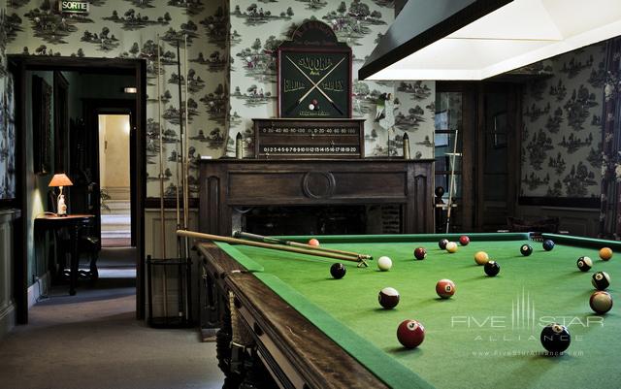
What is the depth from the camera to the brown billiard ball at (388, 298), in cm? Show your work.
Opposite edges: (388, 286), (388, 309)
Actual size parallel to the image plane ≈ 6.0 cm
Size in pixels = 309 − 286 = 23 px
Focal length ≈ 670 px
Depth = focal length × actual size ÷ size in pixels = 670 × 6.0 ÷ 23 = 174.8 cm
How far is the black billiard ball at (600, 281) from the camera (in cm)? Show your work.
Opposite edges: (600, 271), (600, 291)
Actual size parallel to the image plane ≈ 6.1 cm
Size in pixels = 291 − 271 = 20 px
Depth = focal length × actual size ÷ size in pixels = 670 × 6.1 ÷ 20 = 204.3 cm
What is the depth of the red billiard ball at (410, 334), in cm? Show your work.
Opposite edges: (410, 319), (410, 349)
Actual size parallel to the image plane ≈ 5.9 cm
Size in pixels = 349 − 319 = 30 px
Depth = focal length × actual size ÷ size in pixels = 670 × 5.9 ÷ 30 = 131.8 cm
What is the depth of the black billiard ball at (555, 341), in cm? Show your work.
Opposite edges: (555, 323), (555, 355)
Actual size parallel to the image plane ≈ 6.0 cm
Size in pixels = 355 − 323 = 32 px
Depth = focal length × actual size ÷ size in pixels = 670 × 6.0 ÷ 32 = 125.6 cm
